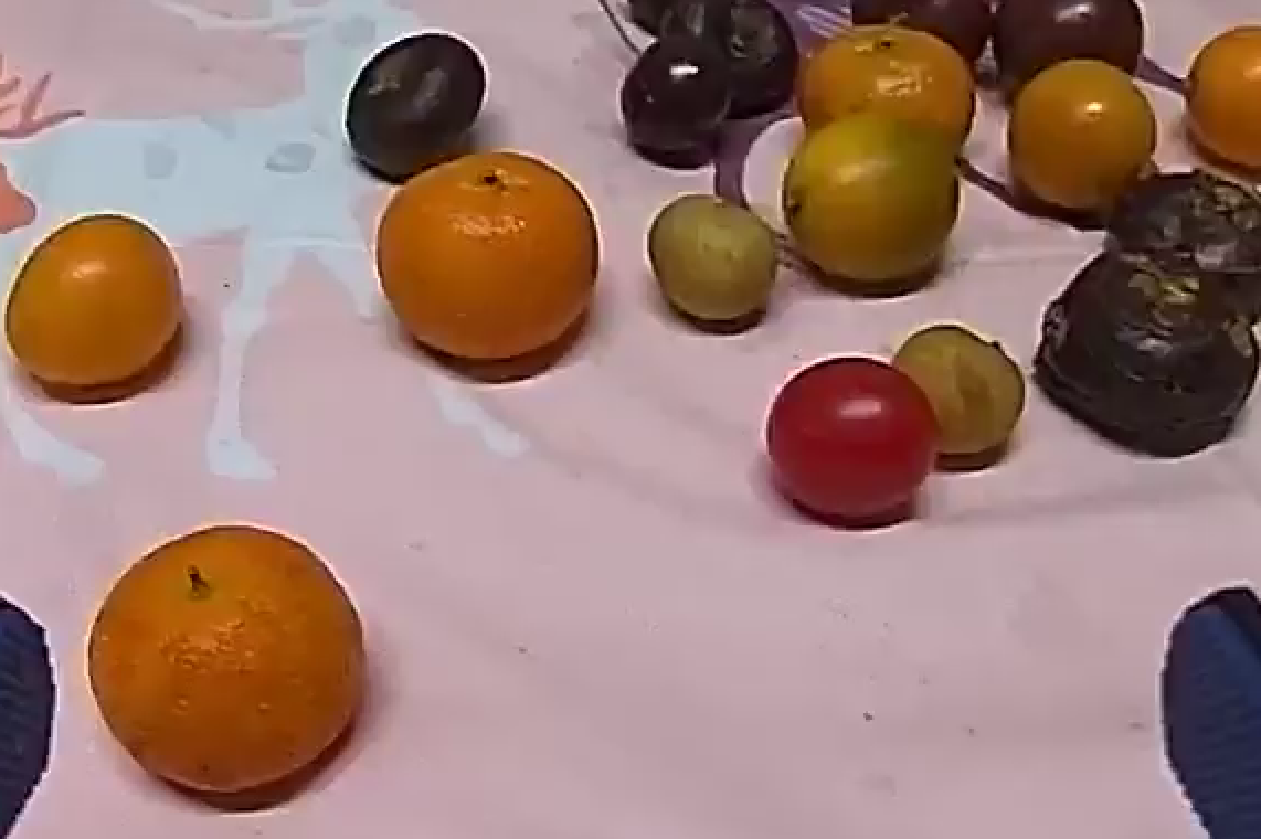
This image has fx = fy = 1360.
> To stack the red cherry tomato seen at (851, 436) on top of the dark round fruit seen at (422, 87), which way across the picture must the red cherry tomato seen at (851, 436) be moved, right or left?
left
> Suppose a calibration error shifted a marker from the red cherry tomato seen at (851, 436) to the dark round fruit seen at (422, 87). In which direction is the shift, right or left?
left
